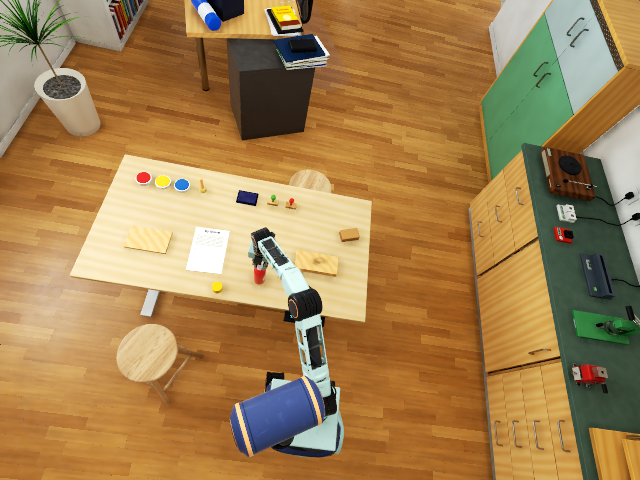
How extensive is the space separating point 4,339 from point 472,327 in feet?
10.029

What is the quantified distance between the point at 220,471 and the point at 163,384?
59.8 cm

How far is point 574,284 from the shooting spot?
6.651 feet

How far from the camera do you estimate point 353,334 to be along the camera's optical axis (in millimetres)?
2556

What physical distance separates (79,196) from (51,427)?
1.517 meters

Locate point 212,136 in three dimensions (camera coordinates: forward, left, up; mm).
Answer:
(3108, 907, 874)

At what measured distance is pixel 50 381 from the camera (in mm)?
2138

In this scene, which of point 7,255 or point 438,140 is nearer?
point 7,255

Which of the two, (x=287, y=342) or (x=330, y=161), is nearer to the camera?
(x=287, y=342)

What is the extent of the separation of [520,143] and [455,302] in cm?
139.4

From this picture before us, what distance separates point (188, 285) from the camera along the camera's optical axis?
175.4 cm

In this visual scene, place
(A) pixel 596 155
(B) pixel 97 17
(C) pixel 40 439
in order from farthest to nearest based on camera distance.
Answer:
(B) pixel 97 17 > (A) pixel 596 155 > (C) pixel 40 439

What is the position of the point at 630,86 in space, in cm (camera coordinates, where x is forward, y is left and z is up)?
(218.9, -184.6, 91.3)

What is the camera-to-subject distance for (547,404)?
6.262ft

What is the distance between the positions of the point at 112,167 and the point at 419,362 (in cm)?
269.0

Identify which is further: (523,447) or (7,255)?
(7,255)

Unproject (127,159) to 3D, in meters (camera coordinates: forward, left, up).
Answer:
(2.003, 1.047, 0.438)

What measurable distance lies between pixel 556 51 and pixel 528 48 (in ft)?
1.397

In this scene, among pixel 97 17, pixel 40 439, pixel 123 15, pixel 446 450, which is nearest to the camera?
pixel 40 439

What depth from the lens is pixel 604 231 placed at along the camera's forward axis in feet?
7.338

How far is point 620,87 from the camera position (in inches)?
86.68

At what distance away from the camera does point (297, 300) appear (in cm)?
115.3

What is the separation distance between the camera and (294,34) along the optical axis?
8.868ft
